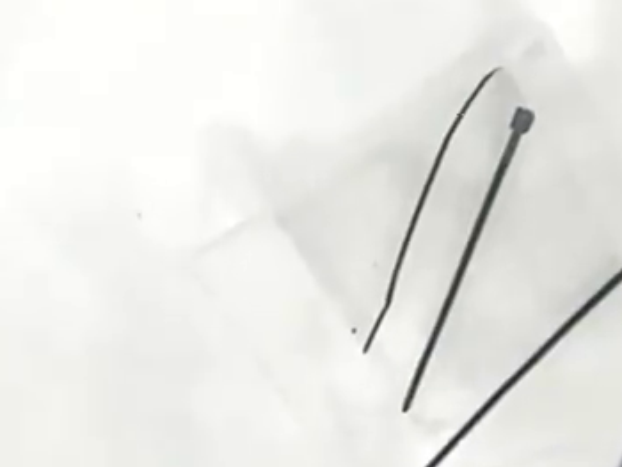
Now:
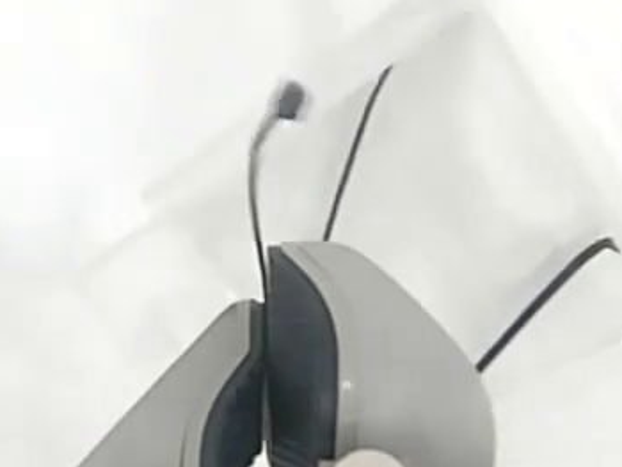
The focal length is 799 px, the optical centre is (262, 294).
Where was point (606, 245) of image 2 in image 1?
out of view
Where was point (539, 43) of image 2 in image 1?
[604, 75]
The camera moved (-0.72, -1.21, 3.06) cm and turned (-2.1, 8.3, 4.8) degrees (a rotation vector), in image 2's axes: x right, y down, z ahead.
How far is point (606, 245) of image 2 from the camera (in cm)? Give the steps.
Same point in image 1: out of view, so can't triangulate
Estimated depth: about 16.3 cm
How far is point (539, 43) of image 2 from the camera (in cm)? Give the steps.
Same point in image 1: (604, 75)
Lens distortion: small
Without the rotation = (604, 75) rotated by (2.1, -8.3, -4.8) degrees = (458, 32)
Parallax in x = 458 - 539 = -81 px
Pixels from centre = 458 - 262 = 196 px
Depth = (focal length * move right - pixels from centre * move ahead) / parallax = (799 * (-0.72) - 196 * 3.06) / (-81) = (-575.28 - 599.76) / (-81) = -1175.04 / (-81) = 14.5 cm
